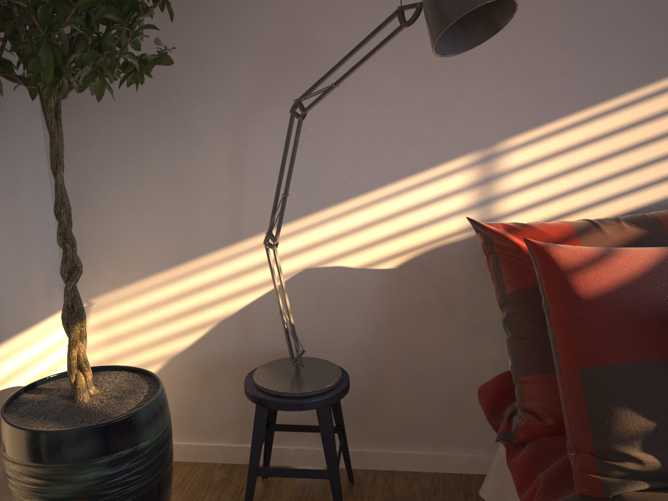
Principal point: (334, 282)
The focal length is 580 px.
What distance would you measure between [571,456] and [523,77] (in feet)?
3.76

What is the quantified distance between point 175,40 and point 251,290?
2.83 feet

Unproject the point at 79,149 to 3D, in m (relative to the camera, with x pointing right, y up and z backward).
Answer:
(-0.88, 0.46, -1.99)

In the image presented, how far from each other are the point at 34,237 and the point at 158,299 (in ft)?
1.49

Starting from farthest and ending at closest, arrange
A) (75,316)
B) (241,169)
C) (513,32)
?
(241,169) → (513,32) → (75,316)

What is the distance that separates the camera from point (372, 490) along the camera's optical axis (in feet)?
6.75

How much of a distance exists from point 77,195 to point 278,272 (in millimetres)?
815

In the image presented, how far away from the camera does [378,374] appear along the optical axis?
82.6 inches

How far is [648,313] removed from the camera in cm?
132

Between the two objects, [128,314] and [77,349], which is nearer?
[77,349]

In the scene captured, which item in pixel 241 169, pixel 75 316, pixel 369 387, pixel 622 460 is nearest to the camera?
pixel 622 460

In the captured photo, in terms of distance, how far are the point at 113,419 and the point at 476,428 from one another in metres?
1.28

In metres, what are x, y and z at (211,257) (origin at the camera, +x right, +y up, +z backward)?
(-0.43, 0.09, -2.04)

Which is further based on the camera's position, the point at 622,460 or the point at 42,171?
the point at 42,171

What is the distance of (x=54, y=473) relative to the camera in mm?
1406

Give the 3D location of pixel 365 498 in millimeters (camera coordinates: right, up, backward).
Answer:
(110, -753, -2015)

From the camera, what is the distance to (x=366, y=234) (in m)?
1.97

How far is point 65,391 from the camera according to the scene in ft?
5.36

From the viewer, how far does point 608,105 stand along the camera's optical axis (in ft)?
5.91

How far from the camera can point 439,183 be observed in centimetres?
191

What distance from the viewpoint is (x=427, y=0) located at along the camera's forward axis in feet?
3.98

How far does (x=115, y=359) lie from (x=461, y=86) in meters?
1.57
